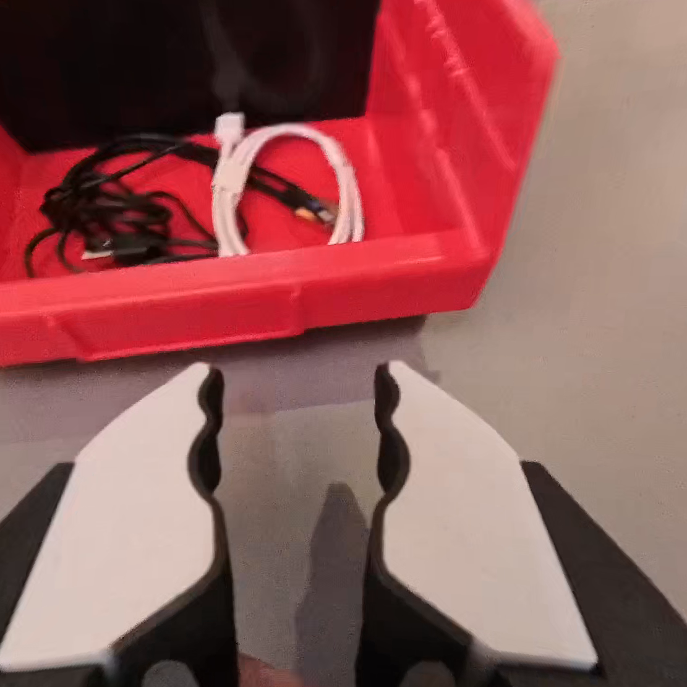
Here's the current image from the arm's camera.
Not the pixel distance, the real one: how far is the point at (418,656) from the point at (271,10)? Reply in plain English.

Looks like 25.5 cm.

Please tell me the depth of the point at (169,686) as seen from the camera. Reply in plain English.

The point at (169,686) sits about 5.1 cm away.

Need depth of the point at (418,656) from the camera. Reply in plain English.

Depth: 6.6 cm.

